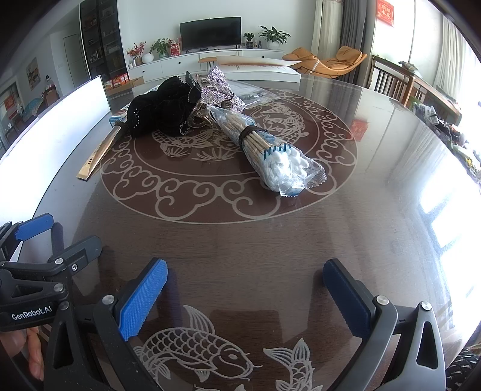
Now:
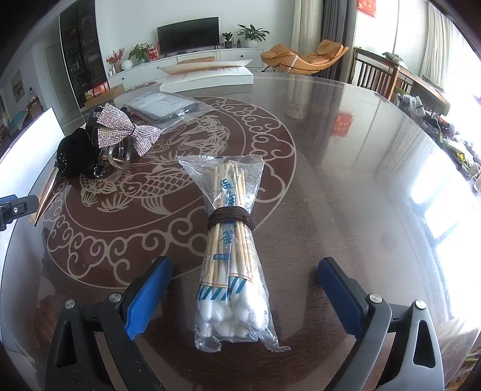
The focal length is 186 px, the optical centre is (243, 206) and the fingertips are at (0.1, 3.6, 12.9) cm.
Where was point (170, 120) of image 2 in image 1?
[248, 99]
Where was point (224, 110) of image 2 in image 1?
[288, 100]
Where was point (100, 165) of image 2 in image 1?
[185, 124]
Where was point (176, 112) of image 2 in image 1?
[250, 94]
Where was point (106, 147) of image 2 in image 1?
[207, 105]
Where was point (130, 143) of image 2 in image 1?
[225, 108]
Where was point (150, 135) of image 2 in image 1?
[240, 106]
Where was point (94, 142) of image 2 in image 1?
[191, 99]
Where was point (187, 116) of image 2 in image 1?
[262, 99]
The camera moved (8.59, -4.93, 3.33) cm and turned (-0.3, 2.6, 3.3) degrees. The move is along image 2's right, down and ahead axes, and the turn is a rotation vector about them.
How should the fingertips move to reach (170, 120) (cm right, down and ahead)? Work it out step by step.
Match in image 1: (248, 99)
Lens distortion: too large to triangulate
Estimated depth ~ 22.0 cm
Right of the camera ~ -10.0 cm
Down from the camera ~ -11.7 cm
From the fingertips = (right, down, depth) - fingertips = (-10.0, -11.7, 22.0) - (0.1, 3.6, 12.9) = (-10.1, -15.3, 9.1) cm
Would closing now pinch that exact spot? no
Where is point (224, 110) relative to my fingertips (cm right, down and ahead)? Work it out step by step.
Match in image 1: (288, 100)
Lens distortion: too large to triangulate
Estimated depth ~ 25.7 cm
Right of the camera ~ -2.9 cm
Down from the camera ~ -14.8 cm
From the fingertips = (right, down, depth) - fingertips = (-2.9, -14.8, 25.7) - (0.1, 3.6, 12.9) = (-3.0, -18.4, 12.8) cm
Would closing now pinch that exact spot? no
